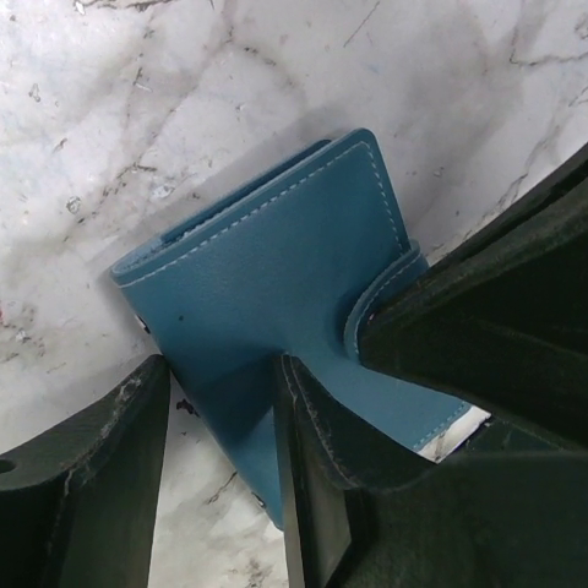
1. If the gripper moves 1.4 inches in the direction it points, is it still short of the card holder at [265, 257], or not?
no
2. For this frame, decide whether the end effector is aligned with the card holder at [265, 257] to within 0.6 inches.
no
